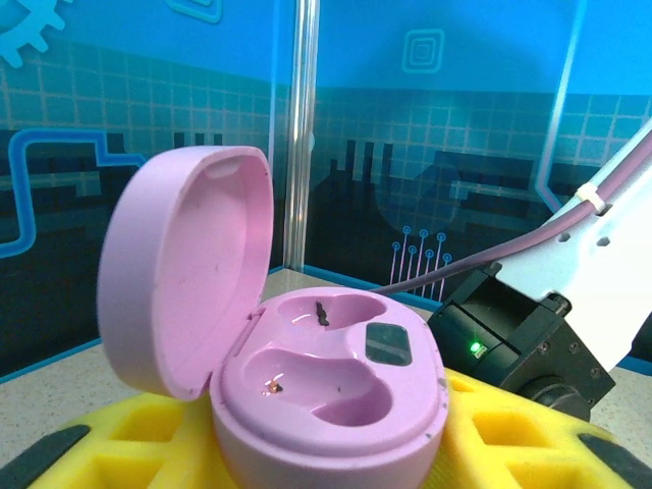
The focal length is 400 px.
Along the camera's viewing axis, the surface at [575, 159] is 25.7 in out.
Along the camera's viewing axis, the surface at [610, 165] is 8.2 in out.
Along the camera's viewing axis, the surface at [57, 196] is 20.3 in out.
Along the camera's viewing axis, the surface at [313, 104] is 34.6 in out.
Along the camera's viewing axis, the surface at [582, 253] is 7.5 in out.
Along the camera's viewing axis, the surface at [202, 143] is 27.5 in out.
